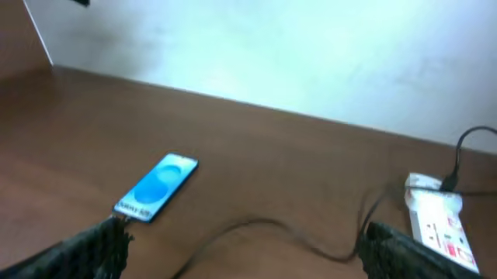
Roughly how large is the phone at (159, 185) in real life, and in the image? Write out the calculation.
True size ~ 15.4 cm
Edge pixels: (129, 216), (187, 158)
Size in the image = sqrt((187 - 129)**2 + (216 - 158)**2) = 82 px
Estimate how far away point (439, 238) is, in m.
0.356
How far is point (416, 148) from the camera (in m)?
0.588
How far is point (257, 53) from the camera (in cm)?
66.2
